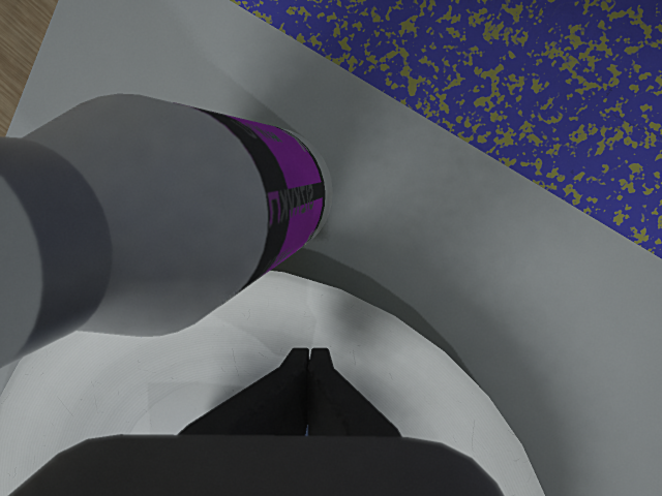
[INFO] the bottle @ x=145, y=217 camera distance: 0.07 meters
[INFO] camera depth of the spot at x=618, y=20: 0.16 meters
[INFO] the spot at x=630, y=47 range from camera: 0.16 meters
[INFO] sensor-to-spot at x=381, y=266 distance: 0.19 meters
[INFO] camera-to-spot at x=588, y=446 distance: 0.18 meters
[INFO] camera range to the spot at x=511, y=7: 0.16 meters
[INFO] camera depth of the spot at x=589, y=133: 0.17 meters
